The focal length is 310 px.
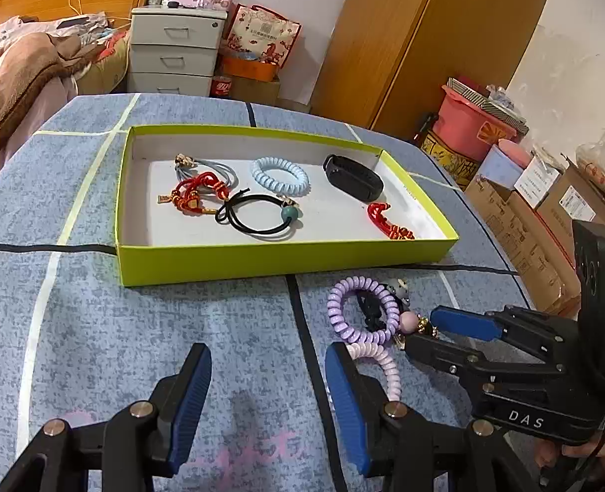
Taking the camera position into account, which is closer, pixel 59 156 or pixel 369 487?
pixel 369 487

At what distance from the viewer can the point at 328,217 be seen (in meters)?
0.263

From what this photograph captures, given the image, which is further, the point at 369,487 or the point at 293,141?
the point at 293,141

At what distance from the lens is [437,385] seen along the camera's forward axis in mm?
183

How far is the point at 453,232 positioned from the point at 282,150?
187mm

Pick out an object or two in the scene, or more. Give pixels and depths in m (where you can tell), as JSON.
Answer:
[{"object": "pink bin", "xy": [471, 122], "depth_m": 0.935}, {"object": "purple spiral band", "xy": [364, 312]}, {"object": "yellow-green tray", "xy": [271, 263], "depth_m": 0.187}, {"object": "wooden wardrobe", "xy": [435, 18]}]

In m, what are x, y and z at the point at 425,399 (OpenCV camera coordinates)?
(0.084, 0.098, 0.172)

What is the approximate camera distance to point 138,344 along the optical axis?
137 mm

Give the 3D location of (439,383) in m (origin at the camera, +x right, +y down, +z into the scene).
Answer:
(0.100, 0.094, 0.185)

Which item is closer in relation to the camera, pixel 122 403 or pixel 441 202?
pixel 122 403

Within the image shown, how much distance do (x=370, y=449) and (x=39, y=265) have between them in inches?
7.87

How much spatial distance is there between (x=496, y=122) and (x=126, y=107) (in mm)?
1157

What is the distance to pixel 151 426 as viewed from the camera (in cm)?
6.4

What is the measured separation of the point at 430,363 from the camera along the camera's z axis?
0.171 meters

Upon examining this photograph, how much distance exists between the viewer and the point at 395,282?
22.1 cm

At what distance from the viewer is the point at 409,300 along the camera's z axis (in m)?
0.219

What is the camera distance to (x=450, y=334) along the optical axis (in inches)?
8.75

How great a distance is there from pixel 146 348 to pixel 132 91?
1384 millimetres
